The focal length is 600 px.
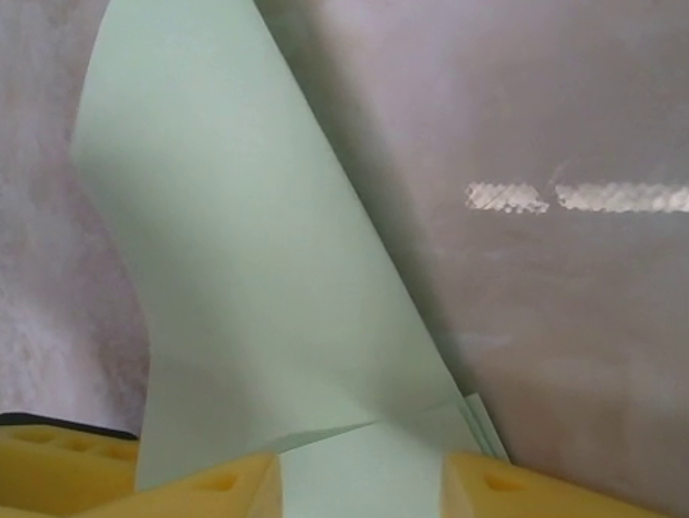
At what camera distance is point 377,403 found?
0.335 feet

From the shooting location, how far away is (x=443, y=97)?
0.09 m

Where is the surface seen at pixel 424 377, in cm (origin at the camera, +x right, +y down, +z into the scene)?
(1.3, 1.9, 9.4)

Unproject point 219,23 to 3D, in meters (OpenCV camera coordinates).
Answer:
(-0.024, -0.045, 0.115)

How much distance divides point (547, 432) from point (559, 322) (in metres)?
0.02

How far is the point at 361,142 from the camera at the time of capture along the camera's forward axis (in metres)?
0.10

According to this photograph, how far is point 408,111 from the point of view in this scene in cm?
9.1

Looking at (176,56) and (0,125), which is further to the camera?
(0,125)

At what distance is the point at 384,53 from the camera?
93 mm

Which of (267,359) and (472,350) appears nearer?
(472,350)

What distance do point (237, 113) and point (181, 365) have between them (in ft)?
0.21

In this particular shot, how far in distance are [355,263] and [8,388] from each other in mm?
270

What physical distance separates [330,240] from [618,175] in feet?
0.17

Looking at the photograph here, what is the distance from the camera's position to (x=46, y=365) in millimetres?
249

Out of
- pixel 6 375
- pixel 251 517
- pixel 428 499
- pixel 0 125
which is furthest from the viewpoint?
pixel 6 375

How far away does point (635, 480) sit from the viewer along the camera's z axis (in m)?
0.07

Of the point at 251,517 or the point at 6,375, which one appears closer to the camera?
the point at 251,517

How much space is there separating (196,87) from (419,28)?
0.175 feet

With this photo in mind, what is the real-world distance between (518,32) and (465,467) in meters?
0.06

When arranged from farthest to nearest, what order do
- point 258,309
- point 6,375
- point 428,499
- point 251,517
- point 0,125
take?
point 6,375, point 0,125, point 258,309, point 428,499, point 251,517

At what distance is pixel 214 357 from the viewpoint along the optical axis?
0.441 feet

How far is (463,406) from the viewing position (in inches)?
3.55

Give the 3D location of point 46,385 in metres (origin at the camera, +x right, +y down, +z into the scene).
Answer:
(-0.125, 0.053, 0.253)
